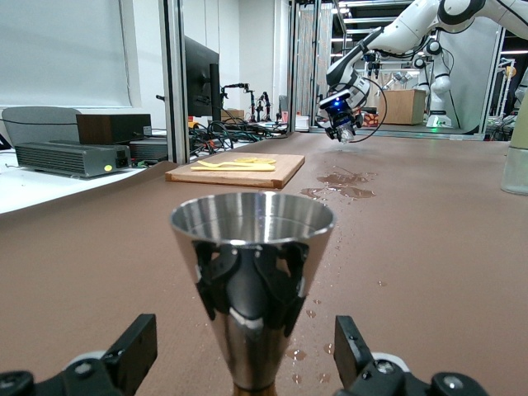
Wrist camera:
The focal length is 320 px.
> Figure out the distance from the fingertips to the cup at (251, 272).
Right now, the cup at (251, 272) is 9.3cm from the gripper tips.
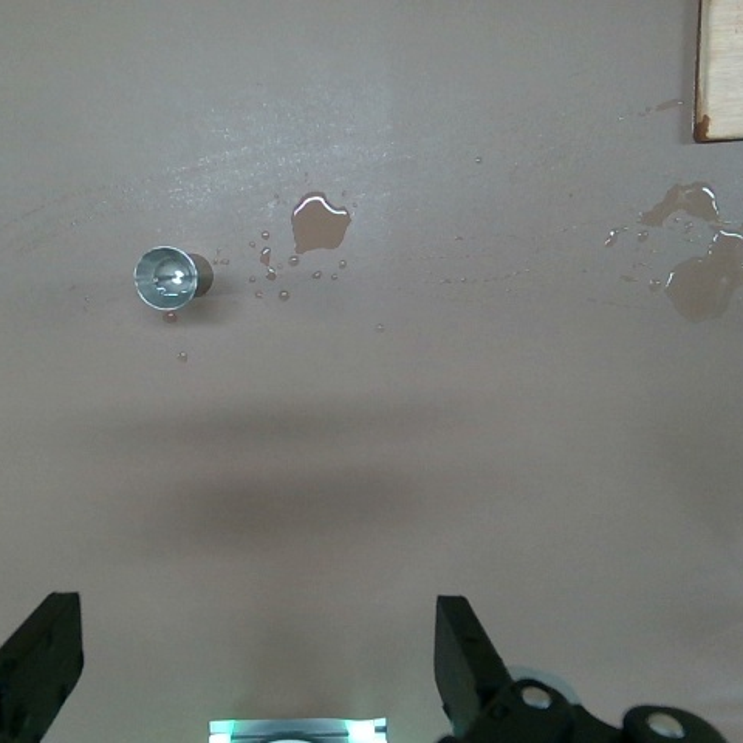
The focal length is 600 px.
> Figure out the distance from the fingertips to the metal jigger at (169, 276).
Right now, the metal jigger at (169, 276) is 34.2cm from the gripper tips.
